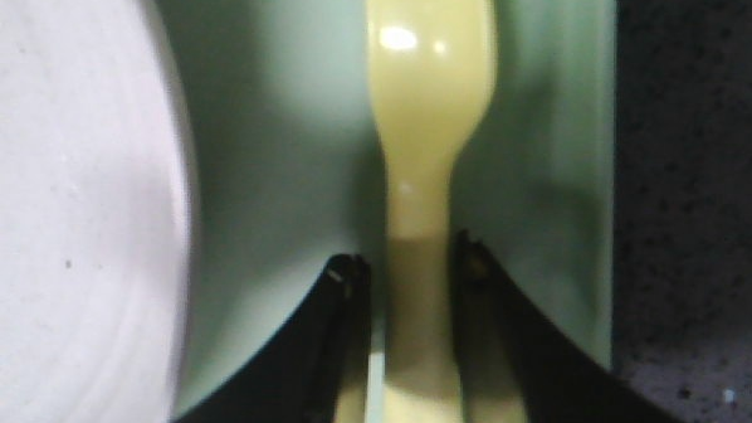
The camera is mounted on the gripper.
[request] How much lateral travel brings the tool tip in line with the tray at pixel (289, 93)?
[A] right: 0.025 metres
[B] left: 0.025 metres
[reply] [B] left: 0.025 metres
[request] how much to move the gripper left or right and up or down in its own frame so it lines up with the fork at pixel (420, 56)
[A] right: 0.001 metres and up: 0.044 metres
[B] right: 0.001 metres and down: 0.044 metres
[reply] [A] right: 0.001 metres and up: 0.044 metres
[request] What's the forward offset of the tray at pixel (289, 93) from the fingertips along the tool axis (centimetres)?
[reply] 2.1 centimetres
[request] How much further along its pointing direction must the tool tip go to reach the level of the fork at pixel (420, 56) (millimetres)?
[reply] 10 millimetres
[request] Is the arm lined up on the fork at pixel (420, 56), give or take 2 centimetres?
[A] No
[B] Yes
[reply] [A] No
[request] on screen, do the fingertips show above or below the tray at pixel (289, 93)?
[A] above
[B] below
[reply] [B] below
